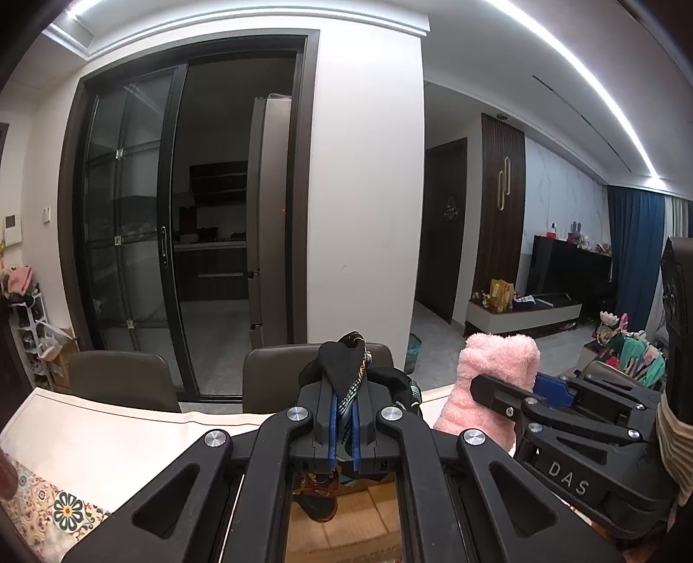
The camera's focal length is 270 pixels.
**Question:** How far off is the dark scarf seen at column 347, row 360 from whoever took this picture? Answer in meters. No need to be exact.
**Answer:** 0.1 meters

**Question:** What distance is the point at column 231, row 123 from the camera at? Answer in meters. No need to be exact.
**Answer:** 2.6 meters

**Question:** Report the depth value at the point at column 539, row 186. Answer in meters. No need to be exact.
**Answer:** 2.3 meters

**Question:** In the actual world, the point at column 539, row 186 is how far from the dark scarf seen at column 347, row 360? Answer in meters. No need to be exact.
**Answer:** 3.4 meters

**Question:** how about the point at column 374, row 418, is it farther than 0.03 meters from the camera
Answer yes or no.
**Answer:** yes

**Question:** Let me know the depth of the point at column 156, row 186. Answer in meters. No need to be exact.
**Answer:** 1.1 meters

